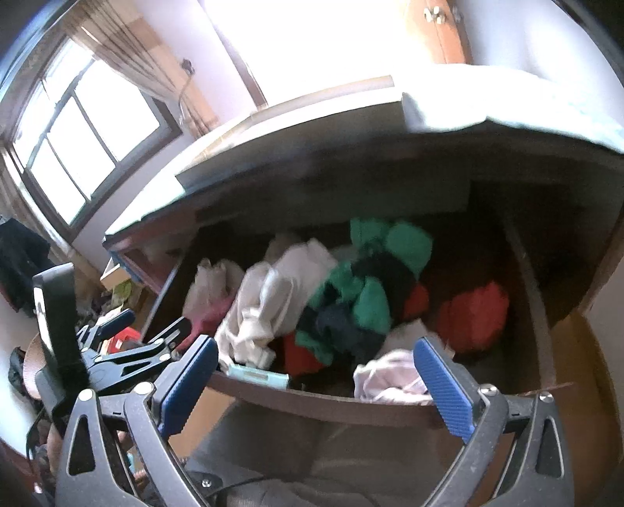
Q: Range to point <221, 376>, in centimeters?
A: Roughly 15.3 centimeters
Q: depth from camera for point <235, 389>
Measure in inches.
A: Roughly 5.9 inches
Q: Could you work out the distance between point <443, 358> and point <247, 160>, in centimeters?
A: Roughly 27.1 centimeters
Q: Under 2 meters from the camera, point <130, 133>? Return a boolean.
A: True
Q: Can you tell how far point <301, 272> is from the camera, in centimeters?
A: Roughly 22.3 centimeters
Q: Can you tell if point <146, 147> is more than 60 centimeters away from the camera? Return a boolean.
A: True
